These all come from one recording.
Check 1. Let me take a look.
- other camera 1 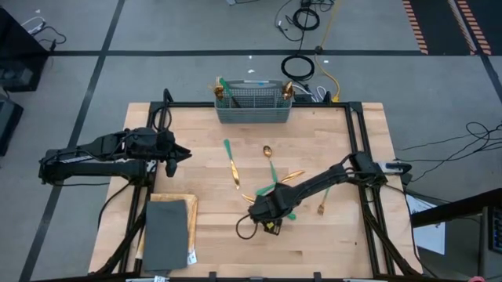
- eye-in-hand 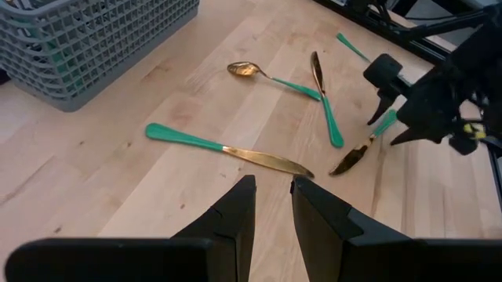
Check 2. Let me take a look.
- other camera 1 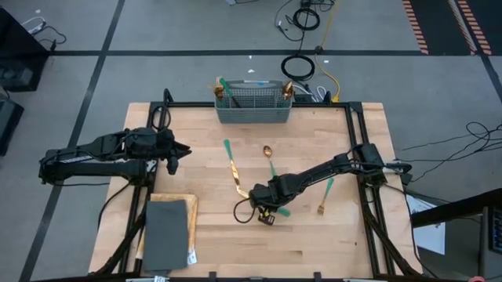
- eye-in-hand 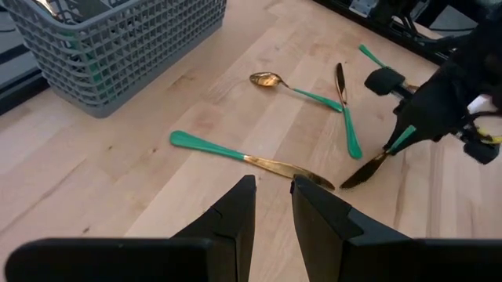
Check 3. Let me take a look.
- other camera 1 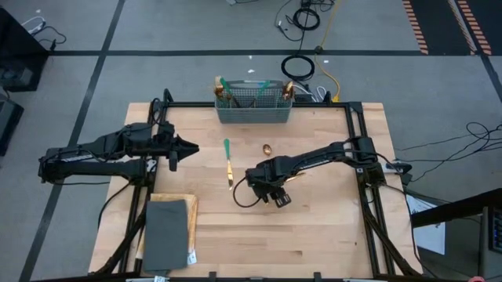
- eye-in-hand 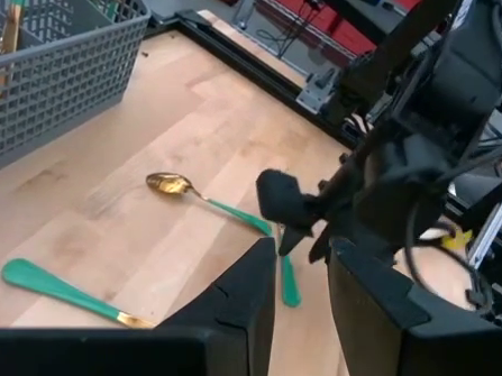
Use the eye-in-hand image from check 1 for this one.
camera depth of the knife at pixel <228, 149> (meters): 0.332
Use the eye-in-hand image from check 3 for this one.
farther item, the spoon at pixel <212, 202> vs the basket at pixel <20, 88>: spoon
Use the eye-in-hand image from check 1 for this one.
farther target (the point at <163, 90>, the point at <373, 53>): point at <373, 53>
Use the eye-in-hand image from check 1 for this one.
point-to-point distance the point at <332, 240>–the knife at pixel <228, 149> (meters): 0.272
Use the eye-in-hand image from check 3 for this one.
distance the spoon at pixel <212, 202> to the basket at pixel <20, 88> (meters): 0.227
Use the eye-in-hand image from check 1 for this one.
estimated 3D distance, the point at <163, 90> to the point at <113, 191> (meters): 0.157
